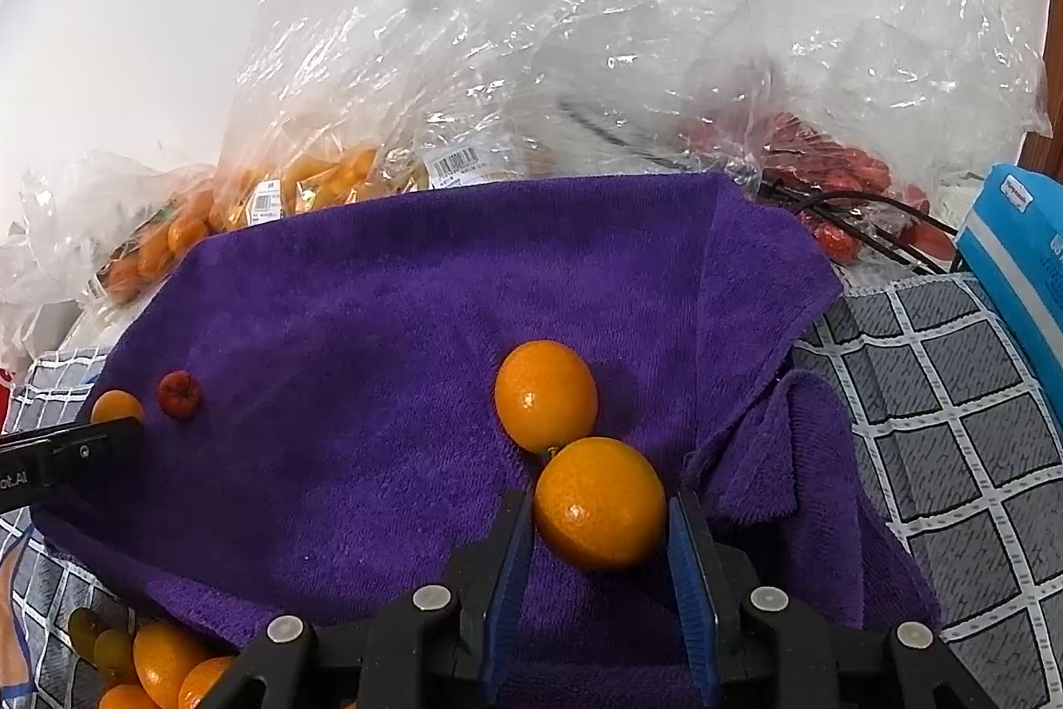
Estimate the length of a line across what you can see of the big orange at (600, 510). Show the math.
Physical size ~ 3.3 cm
Opposite edges: (600, 437), (600, 570)
Apparent size = 570 - 437 = 133 px
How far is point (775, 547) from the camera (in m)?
0.115
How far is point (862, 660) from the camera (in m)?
0.064
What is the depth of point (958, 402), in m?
0.154
